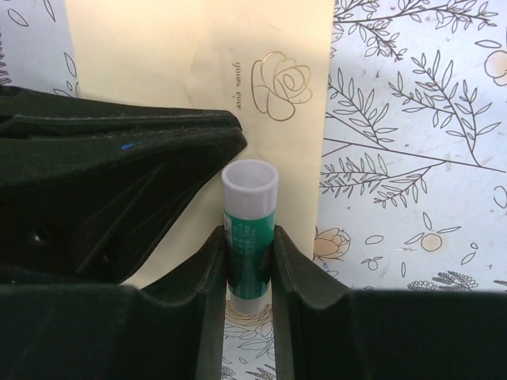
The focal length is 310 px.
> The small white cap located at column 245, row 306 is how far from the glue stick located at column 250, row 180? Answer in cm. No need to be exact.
roughly 6 cm
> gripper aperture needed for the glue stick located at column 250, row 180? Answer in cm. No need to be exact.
roughly 2 cm
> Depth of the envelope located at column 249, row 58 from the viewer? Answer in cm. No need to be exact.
roughly 13 cm
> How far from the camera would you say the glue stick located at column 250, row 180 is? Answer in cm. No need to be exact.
roughly 11 cm
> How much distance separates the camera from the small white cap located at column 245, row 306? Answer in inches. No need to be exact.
roughly 5 in
